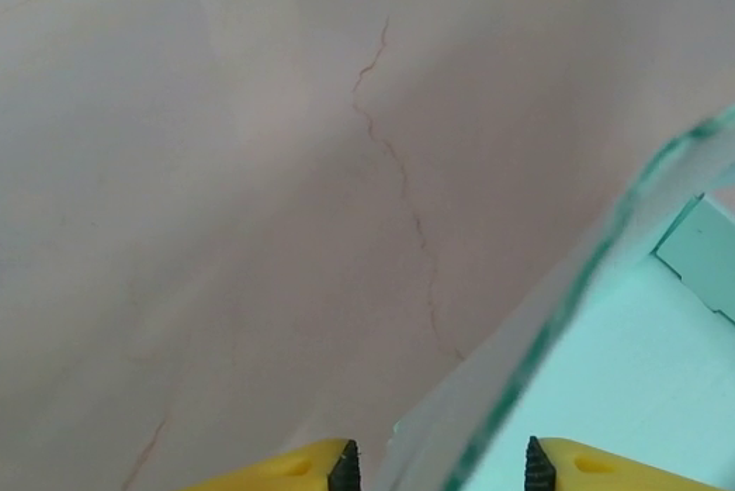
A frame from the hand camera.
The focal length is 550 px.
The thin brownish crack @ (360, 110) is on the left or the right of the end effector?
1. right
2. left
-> 2
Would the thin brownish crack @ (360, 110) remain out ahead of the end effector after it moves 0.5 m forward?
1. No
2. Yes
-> 1
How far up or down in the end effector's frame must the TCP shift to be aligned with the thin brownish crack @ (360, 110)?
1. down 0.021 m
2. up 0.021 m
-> 2
